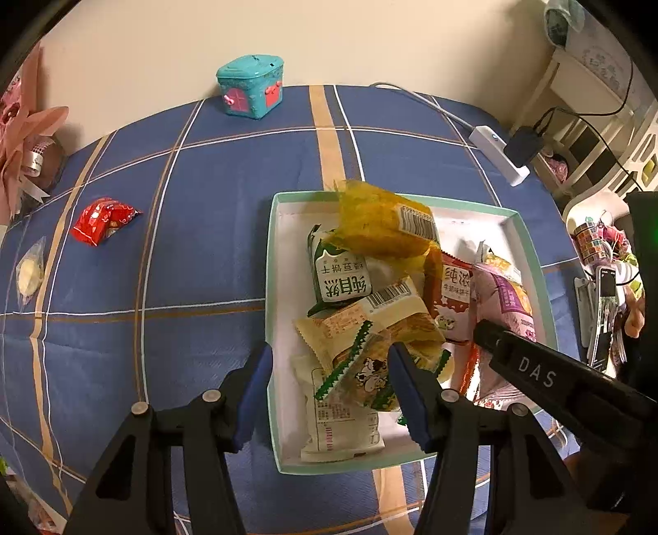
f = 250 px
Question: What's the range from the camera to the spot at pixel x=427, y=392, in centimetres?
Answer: 7.7cm

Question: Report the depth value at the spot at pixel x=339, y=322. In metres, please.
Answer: 0.168m

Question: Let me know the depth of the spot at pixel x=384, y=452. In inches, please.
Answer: 6.3in

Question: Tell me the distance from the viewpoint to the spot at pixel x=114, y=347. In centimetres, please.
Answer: 17.6cm

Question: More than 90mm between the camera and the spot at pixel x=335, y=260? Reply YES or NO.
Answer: YES

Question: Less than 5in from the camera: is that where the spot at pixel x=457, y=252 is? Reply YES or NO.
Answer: NO

